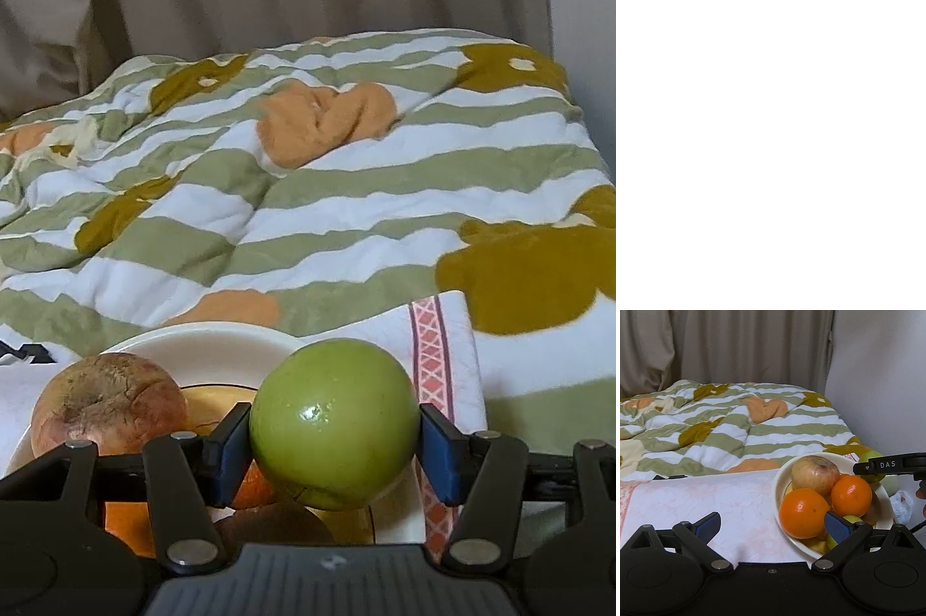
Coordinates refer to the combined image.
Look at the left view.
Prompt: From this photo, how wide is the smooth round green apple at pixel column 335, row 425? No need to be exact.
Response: Around 2 inches across.

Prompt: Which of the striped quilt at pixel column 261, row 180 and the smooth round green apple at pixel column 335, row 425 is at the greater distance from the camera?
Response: The farther one is the striped quilt.

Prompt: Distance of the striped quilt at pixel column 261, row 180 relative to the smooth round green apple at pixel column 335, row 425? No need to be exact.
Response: Just about 24 inches.

